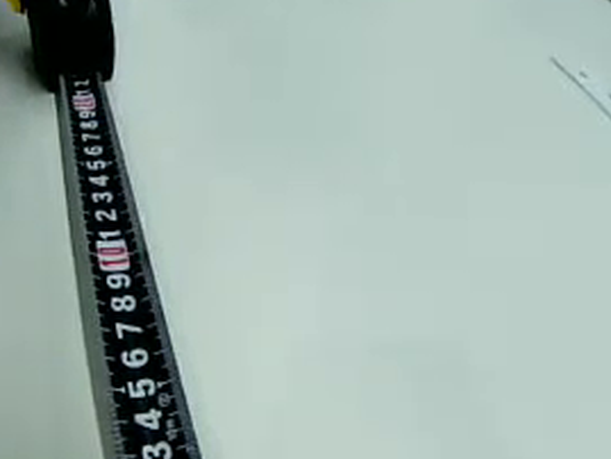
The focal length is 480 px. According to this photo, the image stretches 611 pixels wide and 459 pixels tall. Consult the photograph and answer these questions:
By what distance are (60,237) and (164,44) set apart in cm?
15.9

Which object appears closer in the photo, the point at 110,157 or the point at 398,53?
the point at 110,157

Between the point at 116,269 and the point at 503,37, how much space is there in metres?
0.40

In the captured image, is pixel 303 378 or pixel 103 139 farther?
pixel 103 139

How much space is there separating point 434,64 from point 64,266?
27.1cm

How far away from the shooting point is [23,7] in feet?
0.69

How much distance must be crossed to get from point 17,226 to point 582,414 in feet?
0.81

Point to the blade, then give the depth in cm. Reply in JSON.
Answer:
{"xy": [137, 373], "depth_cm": 13.0}

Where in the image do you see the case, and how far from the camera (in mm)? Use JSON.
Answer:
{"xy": [69, 17], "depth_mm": 207}

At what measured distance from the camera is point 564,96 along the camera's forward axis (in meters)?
0.34

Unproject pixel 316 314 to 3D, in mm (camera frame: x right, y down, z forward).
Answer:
(4, 30, 169)

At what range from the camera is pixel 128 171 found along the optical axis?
19.8 centimetres

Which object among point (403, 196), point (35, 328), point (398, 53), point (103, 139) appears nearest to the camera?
point (35, 328)

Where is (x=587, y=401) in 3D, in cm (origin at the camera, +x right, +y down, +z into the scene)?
(12.4, 6.3, 17.0)

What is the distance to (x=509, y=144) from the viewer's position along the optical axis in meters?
0.27

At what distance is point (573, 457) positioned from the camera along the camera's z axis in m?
0.15

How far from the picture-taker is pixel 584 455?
0.15 m

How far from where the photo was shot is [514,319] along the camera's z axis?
187 millimetres

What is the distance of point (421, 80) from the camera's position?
0.969 feet
